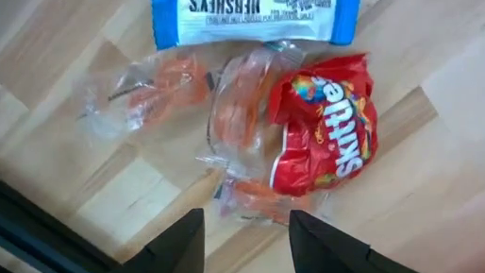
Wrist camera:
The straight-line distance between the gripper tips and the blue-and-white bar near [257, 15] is 0.087 m.
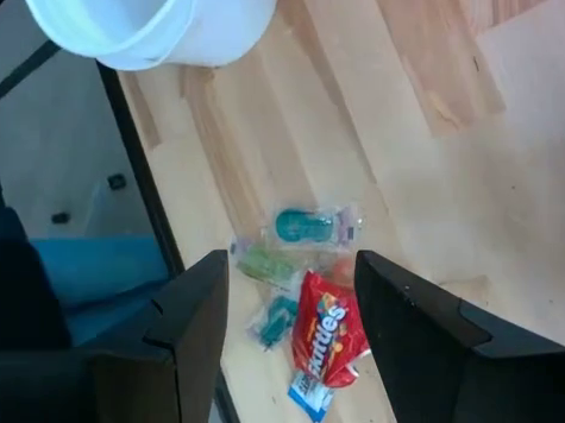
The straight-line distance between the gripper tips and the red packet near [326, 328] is 0.171 m.
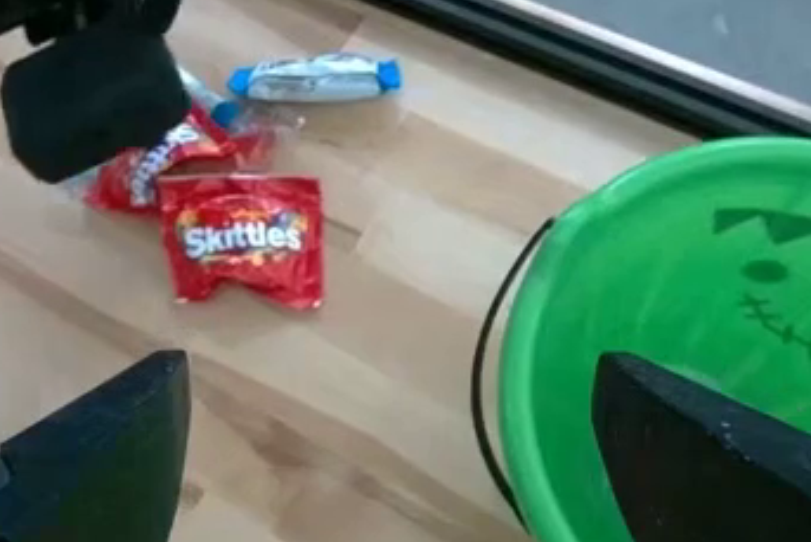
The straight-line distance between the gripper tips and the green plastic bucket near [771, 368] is 0.276 m.
